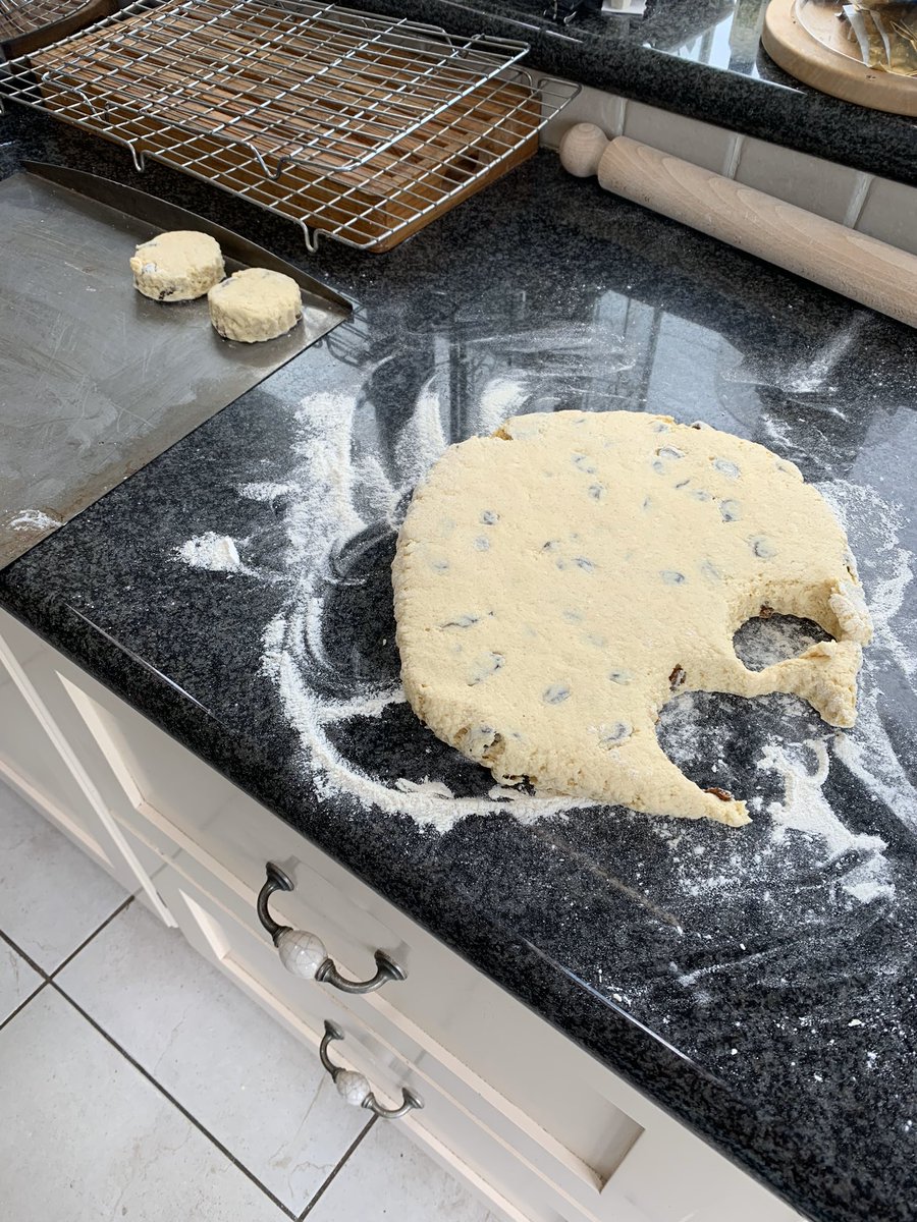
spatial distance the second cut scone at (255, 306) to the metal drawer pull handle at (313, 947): 0.412 m
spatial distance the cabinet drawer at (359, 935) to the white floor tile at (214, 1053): 0.492 m
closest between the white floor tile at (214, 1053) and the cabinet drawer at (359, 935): the cabinet drawer
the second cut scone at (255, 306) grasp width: 0.061 m
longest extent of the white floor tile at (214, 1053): 0.345 m
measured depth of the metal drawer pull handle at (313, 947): 0.709 m
